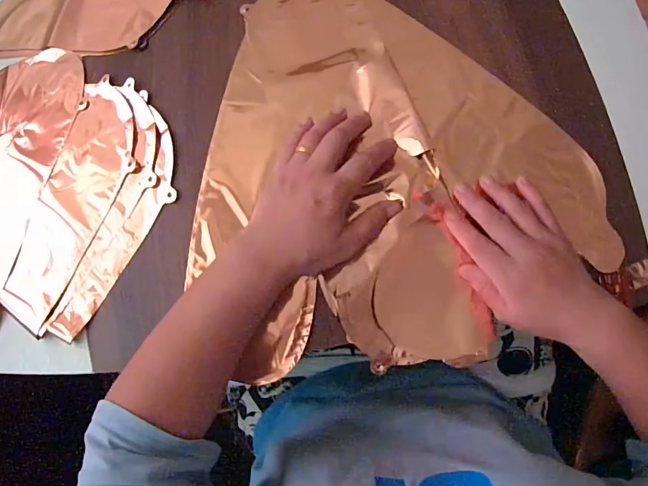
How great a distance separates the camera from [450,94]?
37.4cm

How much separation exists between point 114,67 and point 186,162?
16.0 centimetres

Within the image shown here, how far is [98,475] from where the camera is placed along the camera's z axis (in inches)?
9.68

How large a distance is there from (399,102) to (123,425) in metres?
0.355

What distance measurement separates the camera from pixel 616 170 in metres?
0.350

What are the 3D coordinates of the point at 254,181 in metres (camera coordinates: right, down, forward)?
(-0.063, -0.053, 0.382)

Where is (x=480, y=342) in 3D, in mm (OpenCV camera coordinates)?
(126, 85, 335)

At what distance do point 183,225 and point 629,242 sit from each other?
42.2cm

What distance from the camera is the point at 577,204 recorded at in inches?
13.72

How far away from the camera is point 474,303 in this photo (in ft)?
1.125

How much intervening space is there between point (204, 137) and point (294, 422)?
310mm

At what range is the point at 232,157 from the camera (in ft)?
1.279

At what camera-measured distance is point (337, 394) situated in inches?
19.50

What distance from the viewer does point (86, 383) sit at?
1.241 ft

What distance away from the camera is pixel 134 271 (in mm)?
388

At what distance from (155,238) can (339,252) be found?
178 mm

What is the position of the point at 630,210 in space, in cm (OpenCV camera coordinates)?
(29.5, -2.3, 34.4)
